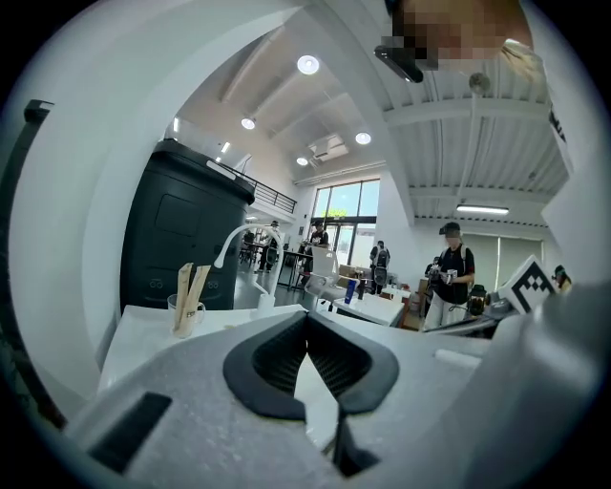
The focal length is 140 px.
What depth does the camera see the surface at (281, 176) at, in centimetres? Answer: 646.4 cm.
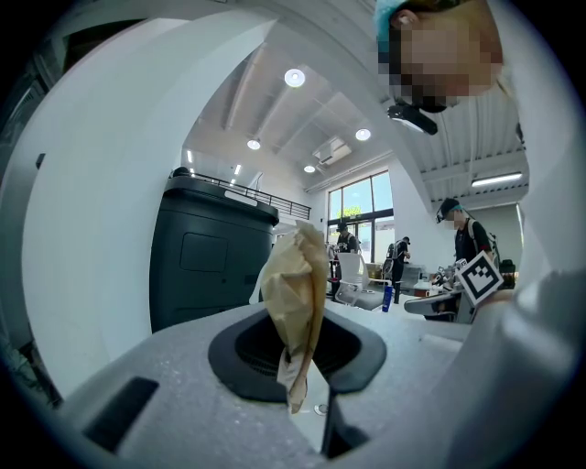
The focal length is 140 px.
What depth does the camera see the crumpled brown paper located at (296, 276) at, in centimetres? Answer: 7.8 cm.
